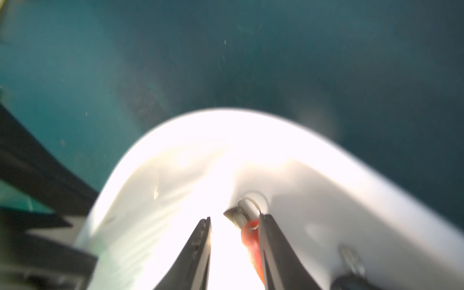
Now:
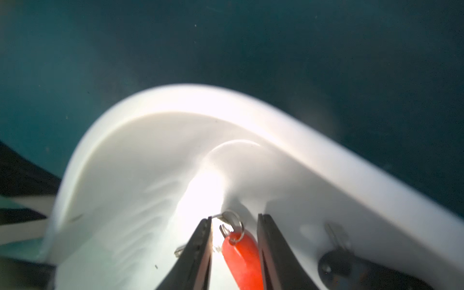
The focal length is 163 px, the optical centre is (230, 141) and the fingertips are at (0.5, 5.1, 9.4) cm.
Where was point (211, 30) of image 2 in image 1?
[239, 48]
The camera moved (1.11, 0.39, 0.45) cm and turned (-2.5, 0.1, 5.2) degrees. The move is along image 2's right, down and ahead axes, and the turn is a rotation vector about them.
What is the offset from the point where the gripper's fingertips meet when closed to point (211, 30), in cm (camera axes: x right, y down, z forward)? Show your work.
Same point in image 1: (239, 48)
Lens distortion: small, but non-square pixels can throw off triangulation
Depth by eye ~ 10.5 cm
Right of the camera ~ -1.2 cm
Down from the camera ~ -6.7 cm
From the fingertips = (right, down, depth) - fingertips = (-1.2, -6.7, 10.5) - (0.5, 5.1, 9.4) = (-1.7, -11.8, 1.1) cm
Between the fingers? no
